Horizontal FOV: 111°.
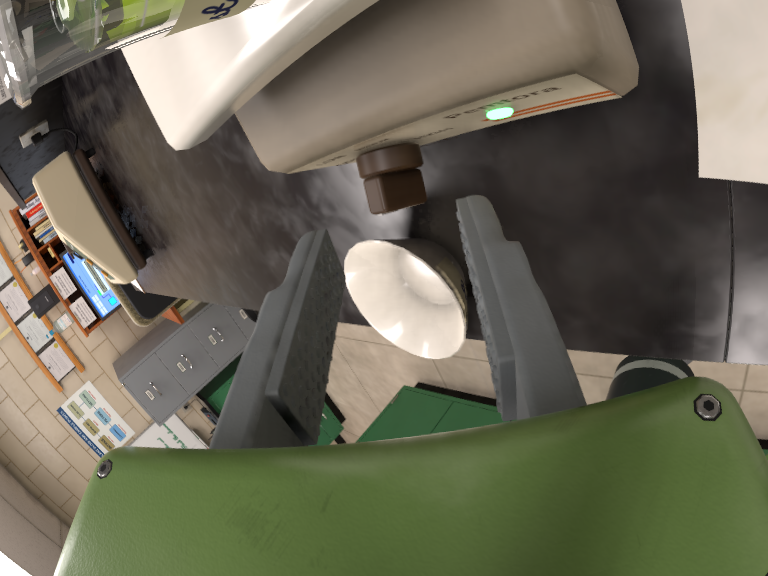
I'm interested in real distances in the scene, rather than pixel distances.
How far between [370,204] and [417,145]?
0.029 meters

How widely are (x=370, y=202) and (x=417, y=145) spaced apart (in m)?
0.029

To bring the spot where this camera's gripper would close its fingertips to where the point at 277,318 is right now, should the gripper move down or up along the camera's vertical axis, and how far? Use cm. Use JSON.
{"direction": "down", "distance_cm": 3.1}

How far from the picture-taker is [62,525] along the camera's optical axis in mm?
2175

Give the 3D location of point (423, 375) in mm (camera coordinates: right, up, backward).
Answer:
(232, -513, -2281)

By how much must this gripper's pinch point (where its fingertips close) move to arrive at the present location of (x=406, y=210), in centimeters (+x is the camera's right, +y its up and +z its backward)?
(0.8, 2.1, -7.7)

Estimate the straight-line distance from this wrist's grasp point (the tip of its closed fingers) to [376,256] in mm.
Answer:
93

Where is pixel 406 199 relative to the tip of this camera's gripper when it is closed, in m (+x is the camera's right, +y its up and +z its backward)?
(0.004, 0.011, -0.007)

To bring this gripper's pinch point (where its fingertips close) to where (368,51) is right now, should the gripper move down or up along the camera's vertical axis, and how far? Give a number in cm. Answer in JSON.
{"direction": "up", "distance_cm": 3.9}

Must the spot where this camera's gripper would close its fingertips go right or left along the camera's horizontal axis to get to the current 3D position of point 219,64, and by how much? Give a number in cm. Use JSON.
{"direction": "left", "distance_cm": 4.3}

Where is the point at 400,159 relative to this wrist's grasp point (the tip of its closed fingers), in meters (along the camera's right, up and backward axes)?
(0.001, 0.024, 0.004)

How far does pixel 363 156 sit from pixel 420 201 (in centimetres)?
3.0

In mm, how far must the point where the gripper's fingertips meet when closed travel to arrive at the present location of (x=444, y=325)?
109

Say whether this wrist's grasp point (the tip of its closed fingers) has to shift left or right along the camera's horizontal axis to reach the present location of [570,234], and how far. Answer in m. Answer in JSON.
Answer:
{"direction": "right", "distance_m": 0.079}

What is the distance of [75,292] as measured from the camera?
98.38 inches

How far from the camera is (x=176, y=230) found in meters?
0.528

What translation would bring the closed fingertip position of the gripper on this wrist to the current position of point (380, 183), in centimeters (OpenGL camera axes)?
(-0.6, 1.6, 0.1)

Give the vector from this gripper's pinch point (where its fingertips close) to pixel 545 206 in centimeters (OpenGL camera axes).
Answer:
(6.7, 1.3, -2.0)

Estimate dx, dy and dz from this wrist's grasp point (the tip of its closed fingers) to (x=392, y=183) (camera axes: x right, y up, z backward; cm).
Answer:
(-0.2, 1.7, -0.2)

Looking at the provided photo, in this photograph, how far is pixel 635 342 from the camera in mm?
172
